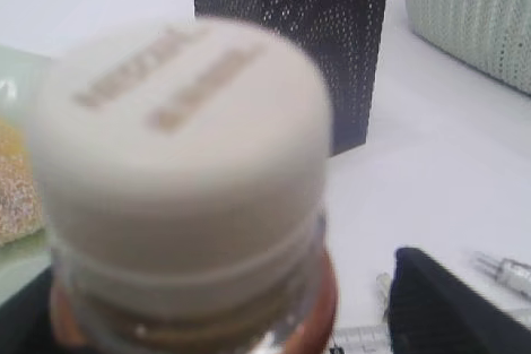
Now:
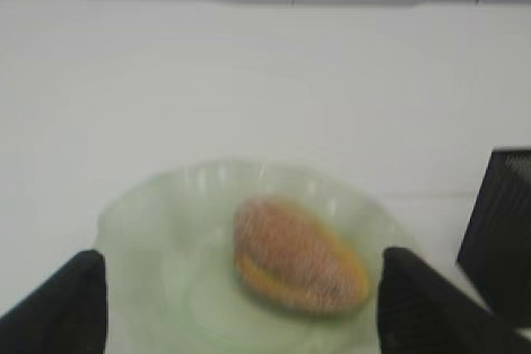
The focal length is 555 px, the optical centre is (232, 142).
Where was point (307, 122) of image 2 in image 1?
[15, 11]
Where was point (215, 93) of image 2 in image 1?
out of view
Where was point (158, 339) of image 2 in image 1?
out of view
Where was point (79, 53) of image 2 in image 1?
out of view
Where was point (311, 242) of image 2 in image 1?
out of view
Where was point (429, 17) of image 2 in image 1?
out of view
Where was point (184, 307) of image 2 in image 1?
out of view
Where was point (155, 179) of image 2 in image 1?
out of view
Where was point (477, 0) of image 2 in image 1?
out of view
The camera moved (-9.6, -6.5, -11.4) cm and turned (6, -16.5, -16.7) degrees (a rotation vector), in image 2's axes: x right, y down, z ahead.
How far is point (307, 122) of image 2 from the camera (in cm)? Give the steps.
Match in image 1: (15, 11)
Lens distortion: small
With the camera's turn undone = (15, 11) rotated by (-6, 16.5, 16.7) degrees = (220, 46)
Parallax in x = 220 - 307 = -87 px
Pixels from centre = 220 - 232 = -12 px
Depth = (focal length * move right - pixels from centre * move ahead) / parallax = (555 * (-9.6) - (-12) * (-11.4)) / (-87) = (-5328 - 136.8) / (-87) = -5464.8 / (-87) = 62.8 cm
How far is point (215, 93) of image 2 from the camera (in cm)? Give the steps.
Match in image 1: out of view, so can't triangulate
Estimated depth ~ 68.3 cm
